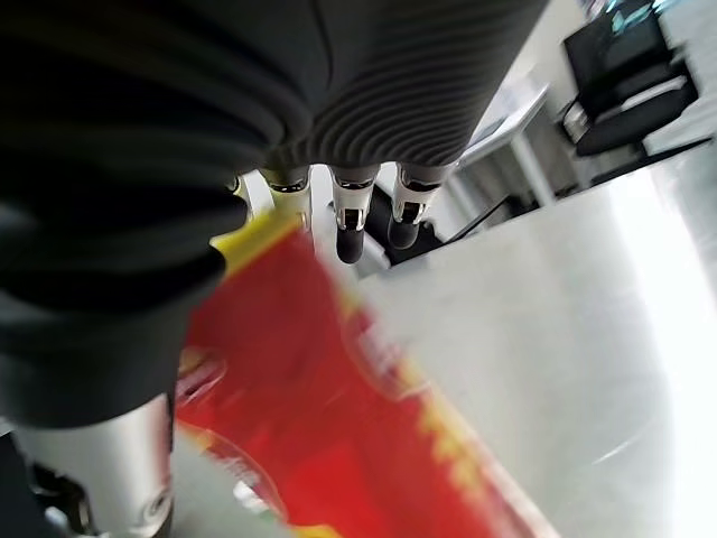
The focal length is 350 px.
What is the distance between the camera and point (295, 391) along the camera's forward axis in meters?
0.109

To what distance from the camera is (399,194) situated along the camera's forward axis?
125 mm

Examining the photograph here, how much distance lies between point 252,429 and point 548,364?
26.3 centimetres

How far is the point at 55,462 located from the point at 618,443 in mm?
265

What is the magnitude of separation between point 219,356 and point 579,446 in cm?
23.0

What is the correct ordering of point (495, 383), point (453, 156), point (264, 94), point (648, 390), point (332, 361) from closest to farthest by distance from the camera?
1. point (264, 94)
2. point (453, 156)
3. point (332, 361)
4. point (648, 390)
5. point (495, 383)

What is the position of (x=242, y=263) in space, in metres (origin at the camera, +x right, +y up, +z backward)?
(-0.031, 0.007, -0.109)

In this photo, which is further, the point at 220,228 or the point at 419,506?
the point at 419,506

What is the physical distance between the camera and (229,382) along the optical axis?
103 millimetres

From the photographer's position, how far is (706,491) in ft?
0.539

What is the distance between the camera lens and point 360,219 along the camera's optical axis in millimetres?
131

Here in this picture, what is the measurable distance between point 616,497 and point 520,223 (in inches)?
15.67

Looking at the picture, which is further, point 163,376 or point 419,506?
point 419,506

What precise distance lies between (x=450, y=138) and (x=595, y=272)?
1.092 feet

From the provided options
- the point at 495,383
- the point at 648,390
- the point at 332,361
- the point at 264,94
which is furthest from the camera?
the point at 495,383

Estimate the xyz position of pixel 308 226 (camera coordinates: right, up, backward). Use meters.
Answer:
(-0.011, 0.020, -0.119)

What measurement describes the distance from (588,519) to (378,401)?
0.169 meters

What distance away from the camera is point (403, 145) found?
81mm

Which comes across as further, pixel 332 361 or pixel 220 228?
pixel 332 361

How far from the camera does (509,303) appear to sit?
375 millimetres

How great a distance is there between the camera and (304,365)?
0.112m

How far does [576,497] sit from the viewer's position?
19.8 cm

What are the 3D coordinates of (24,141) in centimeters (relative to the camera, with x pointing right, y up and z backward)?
(-3.6, 1.6, -4.0)
